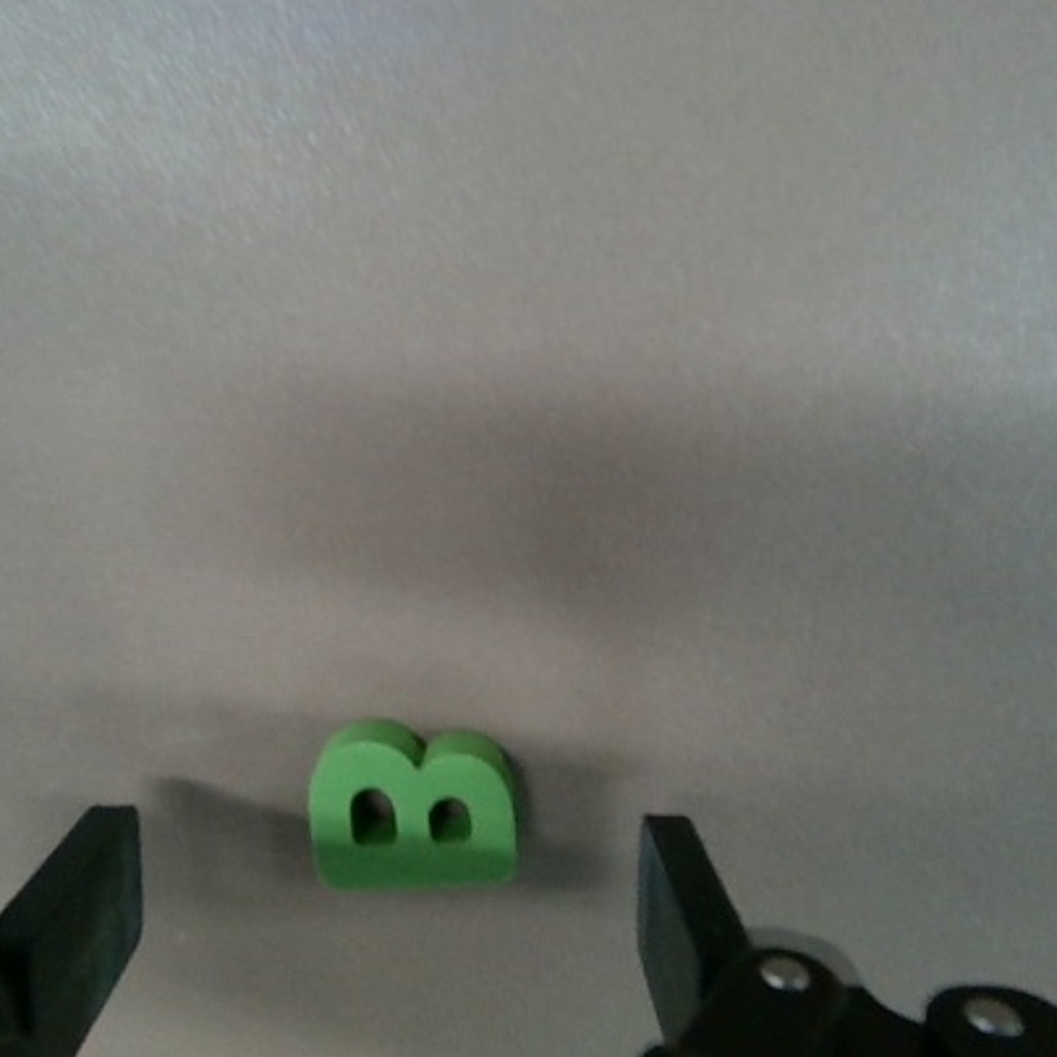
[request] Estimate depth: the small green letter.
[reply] 6.0 inches
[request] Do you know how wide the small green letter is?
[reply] 1.2 inches
